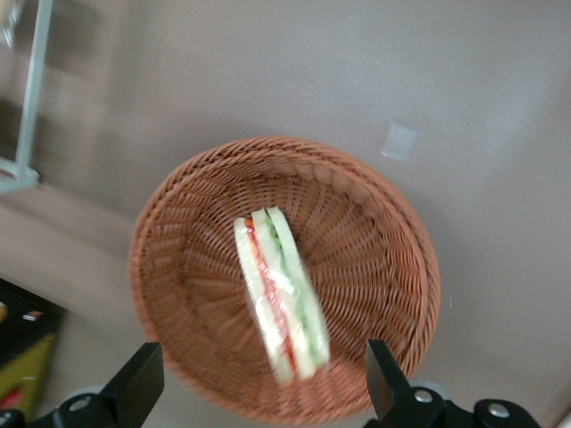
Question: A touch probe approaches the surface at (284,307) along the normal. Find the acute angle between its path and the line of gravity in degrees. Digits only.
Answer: 26

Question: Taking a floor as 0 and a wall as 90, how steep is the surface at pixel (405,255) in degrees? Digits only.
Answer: 46

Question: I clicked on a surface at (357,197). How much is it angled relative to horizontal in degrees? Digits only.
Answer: 58

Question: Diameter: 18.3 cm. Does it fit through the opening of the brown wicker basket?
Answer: yes

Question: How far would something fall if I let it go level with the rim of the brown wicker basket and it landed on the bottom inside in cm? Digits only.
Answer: 4.7

